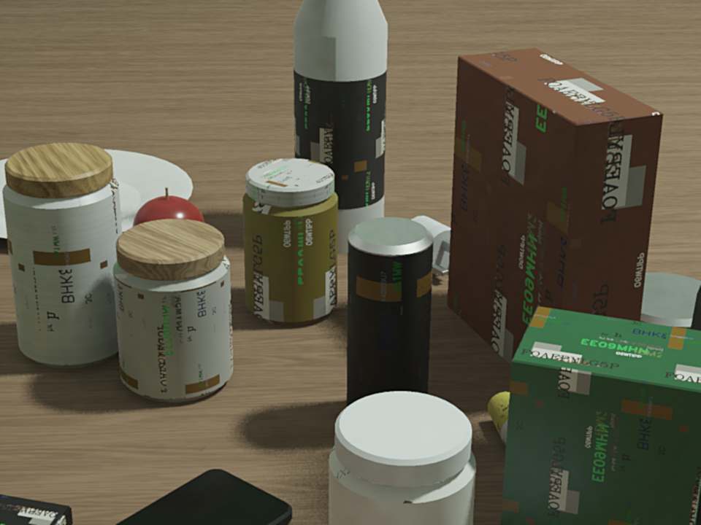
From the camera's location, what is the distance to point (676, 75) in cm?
159.4

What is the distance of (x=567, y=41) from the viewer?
172.8 cm

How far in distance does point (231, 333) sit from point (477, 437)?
0.597 feet

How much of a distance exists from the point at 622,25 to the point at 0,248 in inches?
39.48

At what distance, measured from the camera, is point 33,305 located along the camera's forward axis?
0.911m

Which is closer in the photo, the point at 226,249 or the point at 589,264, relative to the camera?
the point at 589,264

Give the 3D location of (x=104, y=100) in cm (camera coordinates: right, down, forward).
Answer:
(-27.6, -18.2, 148.9)

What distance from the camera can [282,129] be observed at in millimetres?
1403

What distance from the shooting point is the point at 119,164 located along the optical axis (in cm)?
127.3

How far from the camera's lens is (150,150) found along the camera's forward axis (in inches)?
52.79

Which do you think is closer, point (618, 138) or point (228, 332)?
point (618, 138)

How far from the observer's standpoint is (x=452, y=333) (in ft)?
3.236

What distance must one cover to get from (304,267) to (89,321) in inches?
6.33

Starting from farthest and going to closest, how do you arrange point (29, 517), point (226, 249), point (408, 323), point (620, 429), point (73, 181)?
1. point (226, 249)
2. point (73, 181)
3. point (408, 323)
4. point (29, 517)
5. point (620, 429)

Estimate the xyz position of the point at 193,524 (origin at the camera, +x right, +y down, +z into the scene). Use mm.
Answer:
(-89, 149, 755)

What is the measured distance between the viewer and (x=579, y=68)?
1616 mm

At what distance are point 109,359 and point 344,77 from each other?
0.292 metres

